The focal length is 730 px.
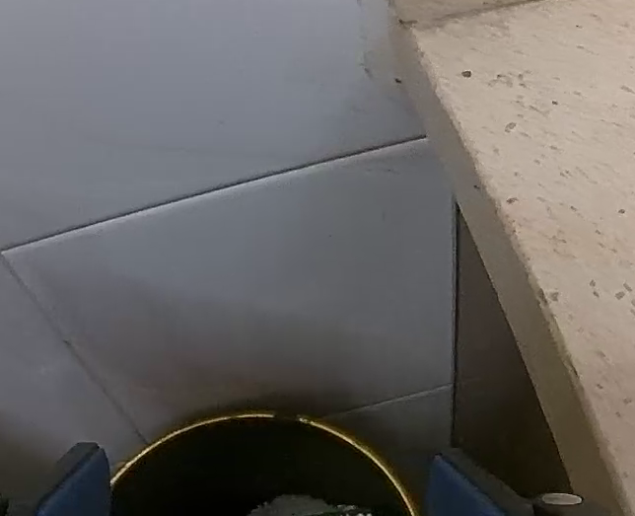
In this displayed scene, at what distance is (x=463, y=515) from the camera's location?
0.11 m

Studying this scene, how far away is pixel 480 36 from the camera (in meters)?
0.26

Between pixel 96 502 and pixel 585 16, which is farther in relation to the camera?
pixel 585 16

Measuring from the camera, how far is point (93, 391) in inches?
16.75

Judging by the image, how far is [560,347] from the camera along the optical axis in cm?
17.7

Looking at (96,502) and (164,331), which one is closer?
(96,502)

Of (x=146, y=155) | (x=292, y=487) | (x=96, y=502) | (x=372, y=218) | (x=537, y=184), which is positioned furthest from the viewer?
(x=292, y=487)

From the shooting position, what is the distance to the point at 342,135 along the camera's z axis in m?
0.32

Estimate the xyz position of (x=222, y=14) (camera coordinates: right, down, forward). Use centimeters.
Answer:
(-3.4, -9.0, 26.4)

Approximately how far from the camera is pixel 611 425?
16.1 centimetres

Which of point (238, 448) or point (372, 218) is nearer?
point (372, 218)

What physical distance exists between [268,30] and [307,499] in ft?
1.15

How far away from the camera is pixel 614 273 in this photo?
18.7 cm

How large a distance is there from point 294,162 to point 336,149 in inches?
0.77

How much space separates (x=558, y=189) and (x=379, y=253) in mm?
180

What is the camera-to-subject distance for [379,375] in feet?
1.53

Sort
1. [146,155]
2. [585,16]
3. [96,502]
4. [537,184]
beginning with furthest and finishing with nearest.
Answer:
[146,155]
[585,16]
[537,184]
[96,502]

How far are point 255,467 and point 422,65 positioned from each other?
33.7cm

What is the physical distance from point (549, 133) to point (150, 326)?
9.69 inches

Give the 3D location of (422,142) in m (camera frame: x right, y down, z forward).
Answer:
(0.047, -0.052, 0.332)

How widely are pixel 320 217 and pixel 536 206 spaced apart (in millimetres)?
161

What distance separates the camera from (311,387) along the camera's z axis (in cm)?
46.5

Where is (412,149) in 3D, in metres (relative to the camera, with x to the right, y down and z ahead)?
(0.043, -0.049, 0.333)
